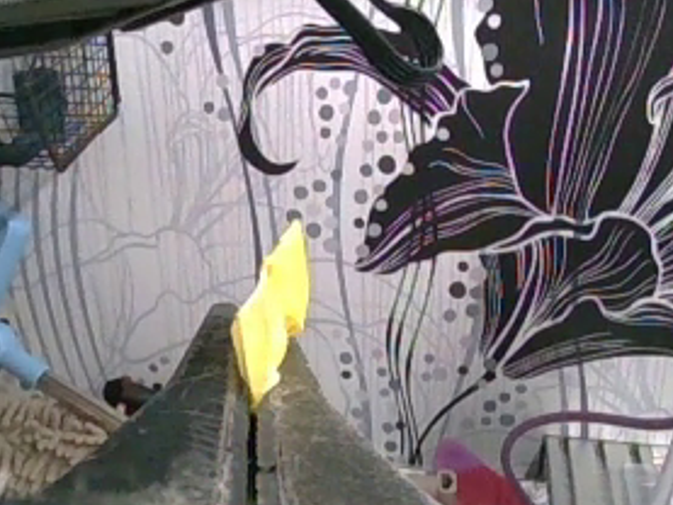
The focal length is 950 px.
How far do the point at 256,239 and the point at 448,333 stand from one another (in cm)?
19.1

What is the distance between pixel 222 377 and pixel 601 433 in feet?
2.699

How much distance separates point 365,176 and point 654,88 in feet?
0.766

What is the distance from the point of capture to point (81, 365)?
930 millimetres

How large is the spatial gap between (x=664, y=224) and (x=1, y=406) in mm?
574

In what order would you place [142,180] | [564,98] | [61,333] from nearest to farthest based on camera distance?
[564,98]
[142,180]
[61,333]

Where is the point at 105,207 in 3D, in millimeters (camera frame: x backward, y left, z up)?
(-846, 210, 41)

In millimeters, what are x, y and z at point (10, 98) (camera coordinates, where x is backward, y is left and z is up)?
(-671, 238, 112)

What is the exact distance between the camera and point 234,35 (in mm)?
755

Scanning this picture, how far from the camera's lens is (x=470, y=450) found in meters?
0.911

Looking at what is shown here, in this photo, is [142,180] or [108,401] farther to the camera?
[108,401]

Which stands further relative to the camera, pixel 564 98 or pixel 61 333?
pixel 61 333

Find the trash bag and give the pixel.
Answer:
(268,307)

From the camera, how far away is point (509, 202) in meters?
0.791

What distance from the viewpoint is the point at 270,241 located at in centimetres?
84.0

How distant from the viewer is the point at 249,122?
0.789 m

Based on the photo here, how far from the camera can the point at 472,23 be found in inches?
28.55

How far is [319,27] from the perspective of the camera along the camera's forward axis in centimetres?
74.2
